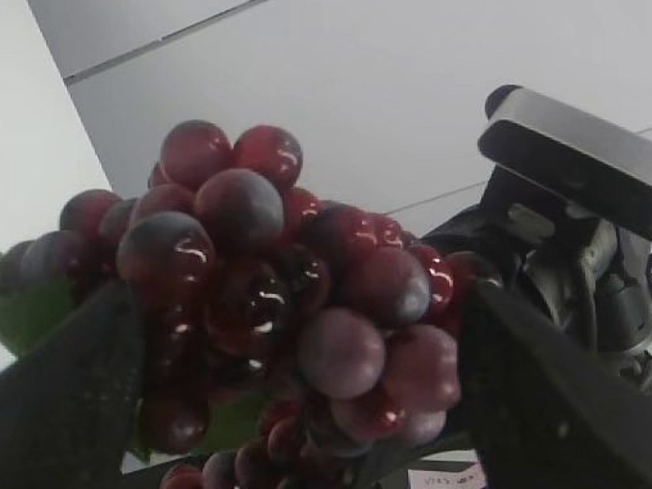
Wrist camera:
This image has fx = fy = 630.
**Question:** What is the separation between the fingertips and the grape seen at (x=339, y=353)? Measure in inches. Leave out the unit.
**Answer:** 0.8

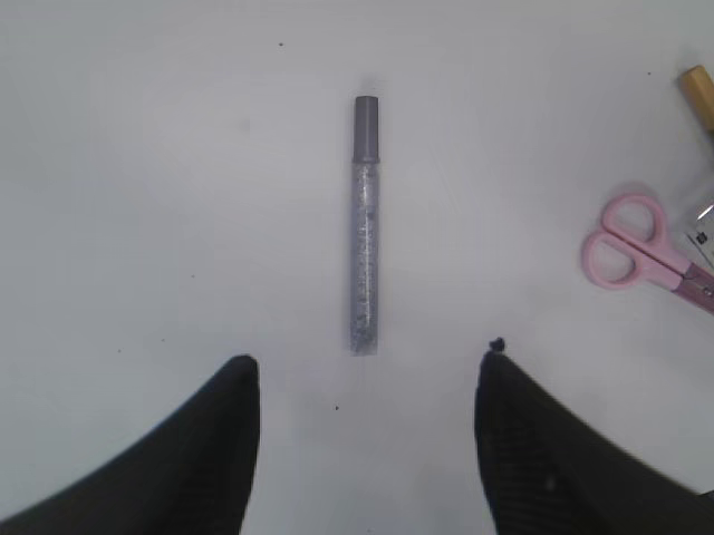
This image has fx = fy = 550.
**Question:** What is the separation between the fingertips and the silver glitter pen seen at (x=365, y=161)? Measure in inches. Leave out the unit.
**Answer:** 6.6

